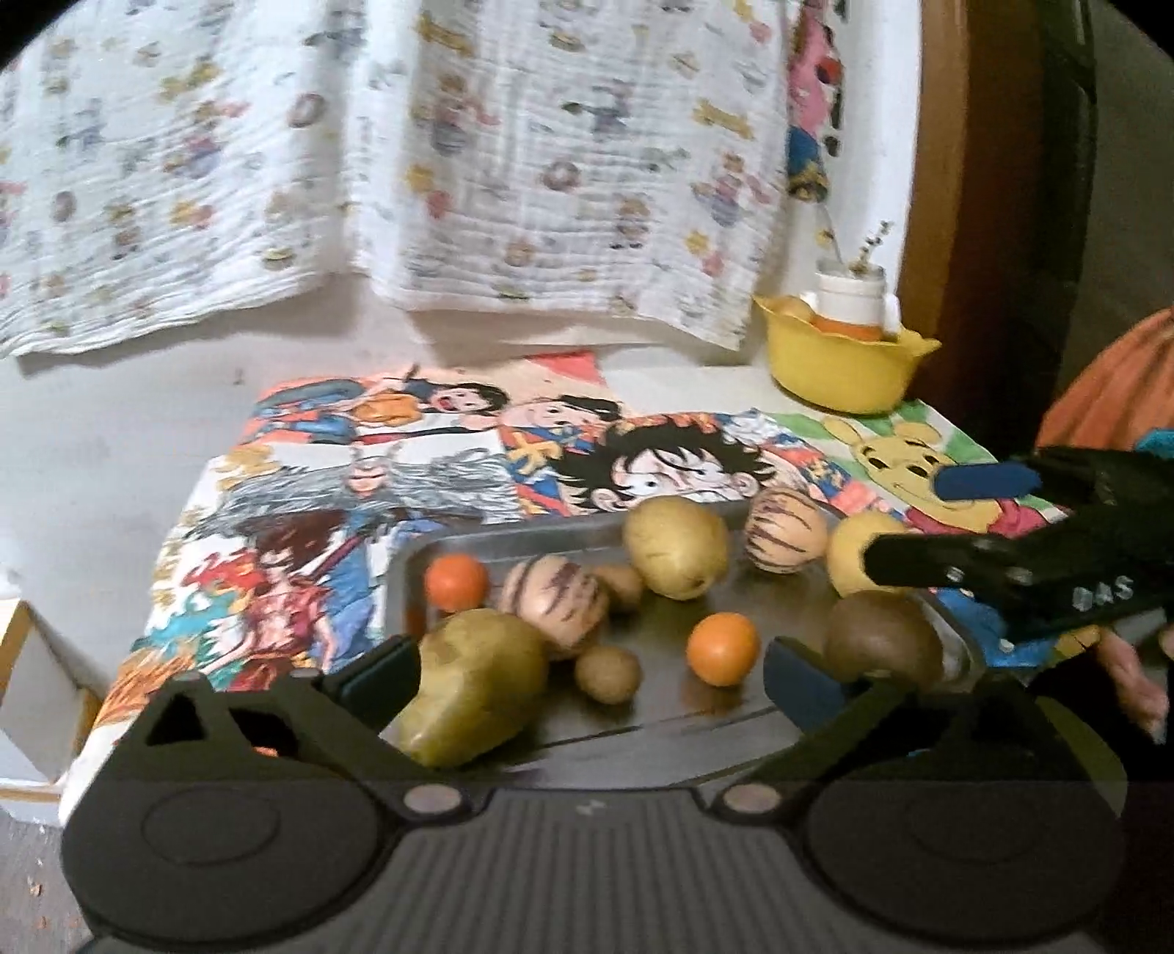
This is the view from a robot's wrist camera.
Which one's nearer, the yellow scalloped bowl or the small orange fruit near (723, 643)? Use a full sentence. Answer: Between the yellow scalloped bowl and the small orange fruit near (723, 643), the lens is nearest to the small orange fruit.
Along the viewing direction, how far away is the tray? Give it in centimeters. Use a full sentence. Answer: Looking through the camera, the tray is about 23.0cm away.
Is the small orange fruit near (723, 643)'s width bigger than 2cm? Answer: Yep
